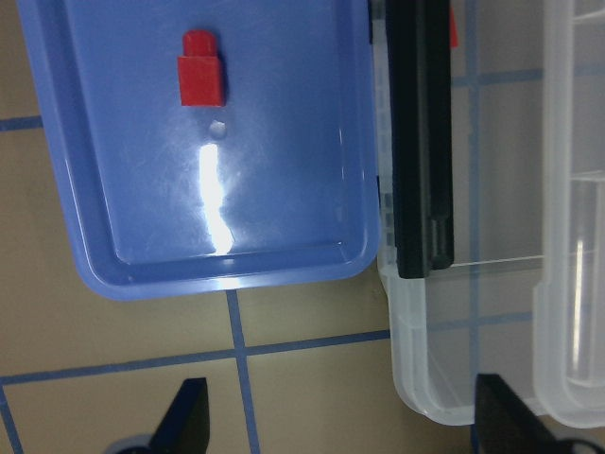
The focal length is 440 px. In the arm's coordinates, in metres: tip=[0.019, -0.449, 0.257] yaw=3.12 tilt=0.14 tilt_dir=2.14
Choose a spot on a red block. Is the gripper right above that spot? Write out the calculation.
Red block: pixel (200, 70)
Going straight down, the gripper lands at: (298, 229)
Error right in the image ≈ -0.074 m
Error up in the image ≈ 0.137 m
Image right, in the arm's axes = (cos(yaw), sin(yaw)) = (cos(3.12), sin(3.12)) = (-1.000, 0.022)
Image up, in the arm's axes = (-sin(yaw), cos(yaw)) = (-0.022, -1.000)
Move = error right × image right + error up × image up = -0.074 × (-1.000, 0.022) + 0.137 × (-0.022, -1.000) = (0.071, -0.139) m
Target = tip + move = (0.019, -0.449) + (0.071, -0.139) = (0.090, -0.588) m
Distance to move = √(0.071² + (-0.139)²) = 0.156 m
Lined up (within 0.02 m)? 0.156 ≥ 0.02, so no
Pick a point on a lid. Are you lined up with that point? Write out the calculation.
Lid: pixel (247, 193)
Going straight down, the gripper lands at: (298, 229)
Error right in the image ≈ -0.045 m
Error up in the image ≈ 0.035 m
Image right, in the arm's axes = (cos(yaw), sin(yaw)) = (cos(3.12), sin(3.12)) = (-1.000, 0.022)
Image up, in the arm's axes = (-sin(yaw), cos(yaw)) = (-0.022, -1.000)
Move = error right × image right + error up × image up = -0.045 × (-1.000, 0.022) + 0.035 × (-0.022, -1.000) = (0.044, -0.036) m
Target = tip + move = (0.019, -0.449) + (0.044, -0.036) = (0.063, -0.485) m
Distance to move = √(0.044² + (-0.036)²) = 0.057 m
Lined up (within 0.02 m)? 0.057 ≥ 0.02, so no
